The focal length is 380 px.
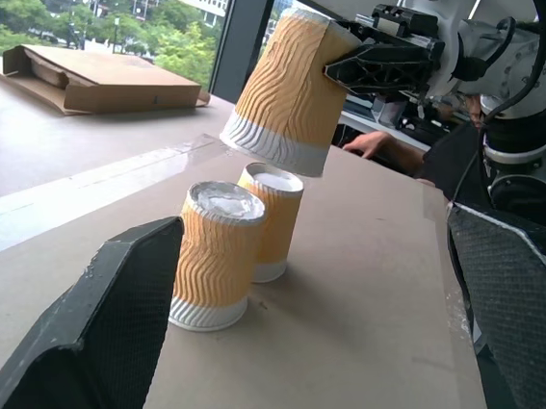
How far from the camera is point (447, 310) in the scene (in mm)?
357

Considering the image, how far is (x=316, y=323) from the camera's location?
0.950 ft

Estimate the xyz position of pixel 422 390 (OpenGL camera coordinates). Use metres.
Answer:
(0.104, -0.129, -0.259)

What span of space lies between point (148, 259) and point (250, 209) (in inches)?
6.65

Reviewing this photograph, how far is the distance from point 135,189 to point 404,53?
0.896 ft

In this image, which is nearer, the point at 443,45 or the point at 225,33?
the point at 443,45

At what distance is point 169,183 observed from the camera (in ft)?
1.360

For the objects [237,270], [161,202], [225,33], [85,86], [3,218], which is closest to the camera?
[237,270]

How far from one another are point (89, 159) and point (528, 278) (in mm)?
419

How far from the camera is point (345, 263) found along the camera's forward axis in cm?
38.1

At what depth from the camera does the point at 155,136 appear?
0.517 m

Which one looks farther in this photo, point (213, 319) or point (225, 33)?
point (225, 33)

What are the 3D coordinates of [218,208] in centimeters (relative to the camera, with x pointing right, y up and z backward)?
(-3.3, -0.2, -23.4)

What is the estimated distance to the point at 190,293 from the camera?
0.239m

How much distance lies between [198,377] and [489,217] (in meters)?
0.189

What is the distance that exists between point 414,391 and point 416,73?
219 millimetres

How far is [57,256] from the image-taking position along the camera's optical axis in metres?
0.267

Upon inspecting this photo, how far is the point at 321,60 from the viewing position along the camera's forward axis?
0.816 ft

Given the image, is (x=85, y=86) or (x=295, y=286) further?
(x=85, y=86)

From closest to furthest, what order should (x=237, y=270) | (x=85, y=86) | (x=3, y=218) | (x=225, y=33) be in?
1. (x=237, y=270)
2. (x=3, y=218)
3. (x=85, y=86)
4. (x=225, y=33)

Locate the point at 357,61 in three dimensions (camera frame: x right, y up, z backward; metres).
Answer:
(0.056, 0.095, -0.249)

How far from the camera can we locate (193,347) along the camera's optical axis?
23.6cm

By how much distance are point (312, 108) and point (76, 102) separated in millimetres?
358
